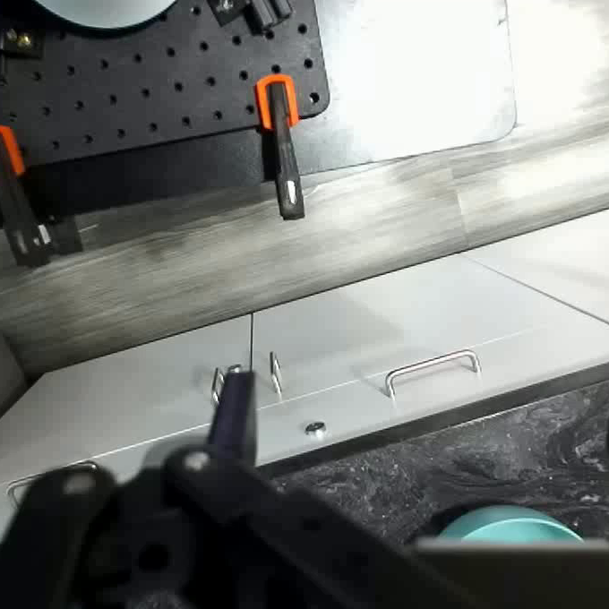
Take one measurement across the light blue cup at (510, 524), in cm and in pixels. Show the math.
Actual span ≈ 10.1 cm
Opposite edges: (449, 524), (563, 524)
Span in pixels = 563 − 449 = 114 px
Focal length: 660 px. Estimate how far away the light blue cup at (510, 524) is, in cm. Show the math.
Distance = focal length × actual span ÷ span in pixels = 660 × 10.1 ÷ 114 = 58.5 cm
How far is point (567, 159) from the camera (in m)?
1.409
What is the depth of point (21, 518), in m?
0.099
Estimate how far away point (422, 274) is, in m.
1.298
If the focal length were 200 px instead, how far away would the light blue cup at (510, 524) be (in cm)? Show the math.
Distance = focal length × actual span ÷ span in pixels = 200 × 10.1 ÷ 114 = 17.7 cm
